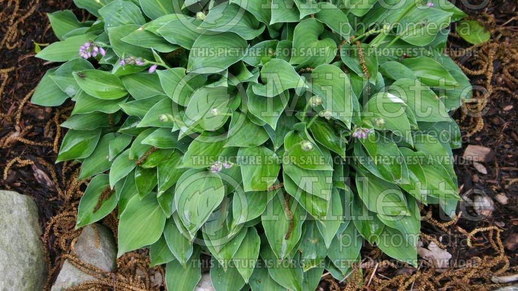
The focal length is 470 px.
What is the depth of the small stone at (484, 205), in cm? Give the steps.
Opposite edges: (483, 195), (483, 216)
Physical size ≈ 10.2 cm
Size in the image = 216 − 195 = 21 px
Distance from the camera = focal length × physical size ÷ size in the image = 470 × 10.2 ÷ 21 = 228.3 cm
